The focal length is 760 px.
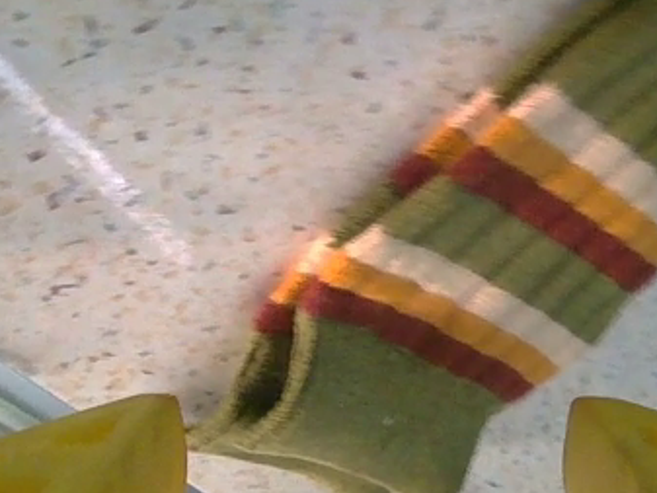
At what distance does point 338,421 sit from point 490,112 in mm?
80

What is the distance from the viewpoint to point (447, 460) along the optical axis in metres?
0.211

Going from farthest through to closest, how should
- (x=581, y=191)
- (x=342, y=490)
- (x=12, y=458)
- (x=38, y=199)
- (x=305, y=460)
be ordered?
(x=342, y=490) → (x=305, y=460) → (x=581, y=191) → (x=38, y=199) → (x=12, y=458)

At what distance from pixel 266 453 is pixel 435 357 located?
46 millimetres

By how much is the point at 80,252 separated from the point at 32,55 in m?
0.045

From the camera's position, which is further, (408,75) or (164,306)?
(164,306)

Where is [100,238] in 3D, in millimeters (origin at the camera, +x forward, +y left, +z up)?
(158, 47, 2)

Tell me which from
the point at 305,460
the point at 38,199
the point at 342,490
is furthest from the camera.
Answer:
the point at 342,490

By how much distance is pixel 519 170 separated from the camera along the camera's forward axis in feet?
0.525

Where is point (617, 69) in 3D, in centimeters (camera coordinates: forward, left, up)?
(14.8, -5.8, 3.6)

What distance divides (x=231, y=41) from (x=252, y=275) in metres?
0.059

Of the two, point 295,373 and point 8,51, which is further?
point 295,373

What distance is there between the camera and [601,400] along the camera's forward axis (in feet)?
0.285

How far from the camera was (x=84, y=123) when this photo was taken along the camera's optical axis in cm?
14.0

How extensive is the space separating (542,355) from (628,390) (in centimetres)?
6.5

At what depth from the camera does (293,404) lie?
0.565ft

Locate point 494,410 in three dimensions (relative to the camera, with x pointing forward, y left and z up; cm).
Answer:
(21.3, -4.6, -4.5)

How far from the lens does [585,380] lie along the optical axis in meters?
0.241

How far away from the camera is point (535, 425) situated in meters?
0.250

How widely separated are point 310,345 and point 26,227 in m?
0.064

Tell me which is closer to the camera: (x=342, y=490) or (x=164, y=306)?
(x=164, y=306)

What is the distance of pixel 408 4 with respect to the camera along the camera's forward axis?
0.461 feet

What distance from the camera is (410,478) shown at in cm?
20.6
